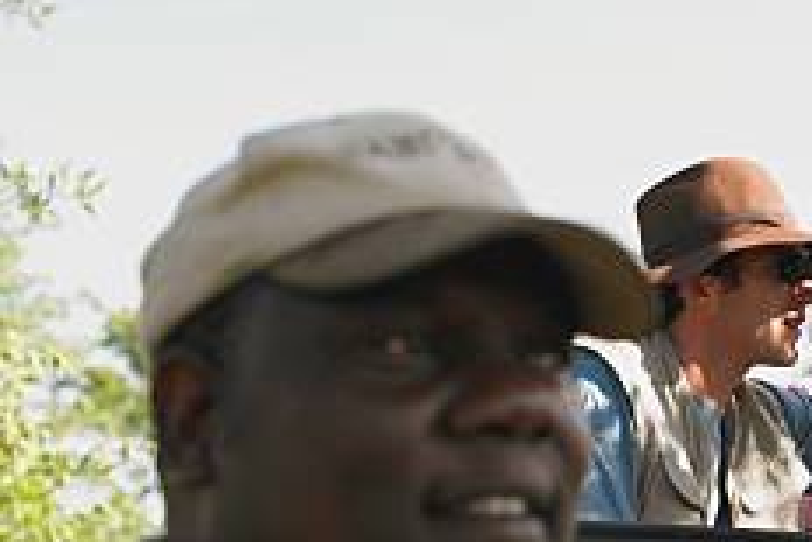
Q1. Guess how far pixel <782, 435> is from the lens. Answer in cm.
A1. 430 centimetres.

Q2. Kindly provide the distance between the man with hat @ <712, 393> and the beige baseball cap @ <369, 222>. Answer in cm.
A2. 177 centimetres.

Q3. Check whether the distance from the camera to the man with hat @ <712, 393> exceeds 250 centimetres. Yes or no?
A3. Yes.

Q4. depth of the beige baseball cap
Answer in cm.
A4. 248 centimetres.

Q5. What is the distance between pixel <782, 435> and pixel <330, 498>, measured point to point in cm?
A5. 184 centimetres.

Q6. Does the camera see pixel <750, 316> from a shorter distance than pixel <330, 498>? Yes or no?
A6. No.

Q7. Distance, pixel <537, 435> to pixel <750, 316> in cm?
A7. 179 centimetres.

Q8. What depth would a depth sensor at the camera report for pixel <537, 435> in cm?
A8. 249 centimetres.

